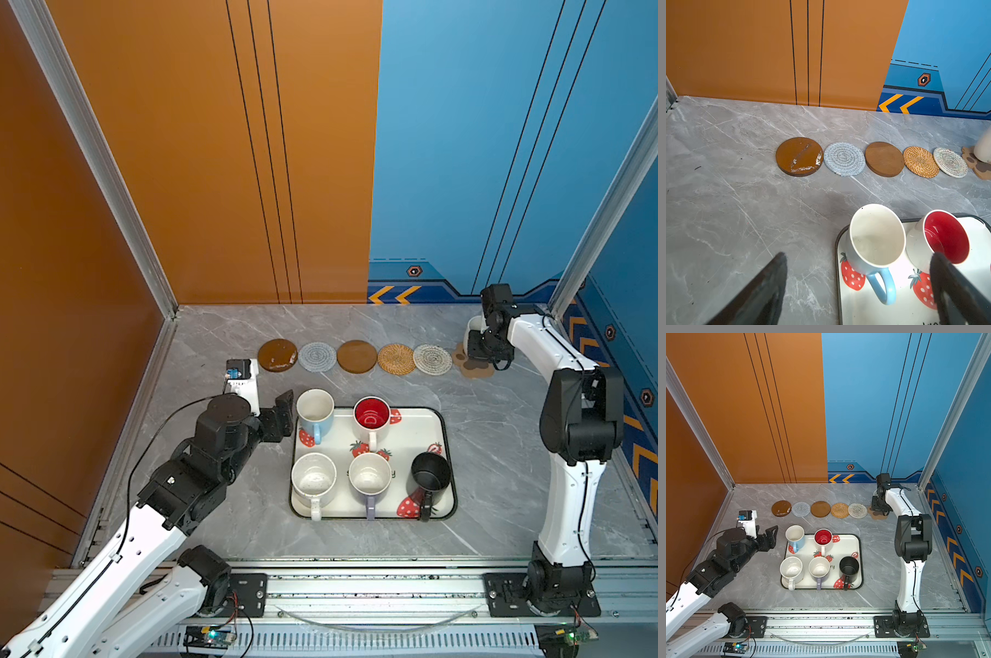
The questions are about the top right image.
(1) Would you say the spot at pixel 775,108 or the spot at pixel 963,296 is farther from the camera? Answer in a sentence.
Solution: It's the spot at pixel 775,108.
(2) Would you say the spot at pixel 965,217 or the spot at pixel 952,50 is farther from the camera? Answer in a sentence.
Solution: It's the spot at pixel 952,50.
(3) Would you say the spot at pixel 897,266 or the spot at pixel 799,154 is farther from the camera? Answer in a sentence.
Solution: It's the spot at pixel 799,154.
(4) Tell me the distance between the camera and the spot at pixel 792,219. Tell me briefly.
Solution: Close to 37.2 cm.
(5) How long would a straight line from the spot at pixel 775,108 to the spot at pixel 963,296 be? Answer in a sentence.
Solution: It's about 58.0 cm.
